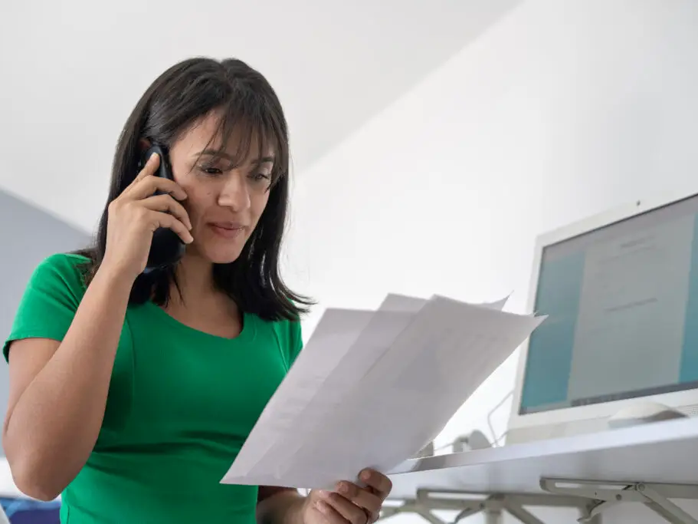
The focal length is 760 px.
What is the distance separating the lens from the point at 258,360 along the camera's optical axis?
1019 mm

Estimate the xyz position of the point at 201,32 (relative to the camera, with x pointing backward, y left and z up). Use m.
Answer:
(-2.36, 0.46, 0.71)

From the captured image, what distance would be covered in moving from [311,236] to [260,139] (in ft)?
6.24

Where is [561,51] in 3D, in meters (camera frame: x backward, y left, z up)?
(-1.83, -0.51, 0.51)

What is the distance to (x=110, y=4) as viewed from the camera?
87.6 inches

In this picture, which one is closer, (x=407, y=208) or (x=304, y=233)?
(x=407, y=208)

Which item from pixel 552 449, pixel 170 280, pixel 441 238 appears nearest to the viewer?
pixel 552 449

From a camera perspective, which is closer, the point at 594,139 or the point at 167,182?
the point at 167,182

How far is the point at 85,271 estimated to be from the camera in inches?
37.6

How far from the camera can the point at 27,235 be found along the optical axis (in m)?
3.37

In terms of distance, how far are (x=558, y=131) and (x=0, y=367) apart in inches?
99.3

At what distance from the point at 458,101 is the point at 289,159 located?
1.21m

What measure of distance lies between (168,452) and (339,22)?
5.50ft

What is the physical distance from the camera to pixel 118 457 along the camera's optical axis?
0.87 m

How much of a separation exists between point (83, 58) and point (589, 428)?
2019 millimetres

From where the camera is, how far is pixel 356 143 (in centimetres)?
277

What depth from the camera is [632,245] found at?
1223mm

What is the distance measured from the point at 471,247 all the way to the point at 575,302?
71 cm

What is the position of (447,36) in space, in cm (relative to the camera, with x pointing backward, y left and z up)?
(-224, -29, 67)

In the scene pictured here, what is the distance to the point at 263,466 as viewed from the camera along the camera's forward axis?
0.72 m

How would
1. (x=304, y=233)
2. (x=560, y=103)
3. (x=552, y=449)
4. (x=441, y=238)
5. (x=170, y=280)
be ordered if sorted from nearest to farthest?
(x=552, y=449) < (x=170, y=280) < (x=560, y=103) < (x=441, y=238) < (x=304, y=233)

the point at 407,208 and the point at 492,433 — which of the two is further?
the point at 407,208

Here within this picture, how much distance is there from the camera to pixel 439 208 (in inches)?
85.0
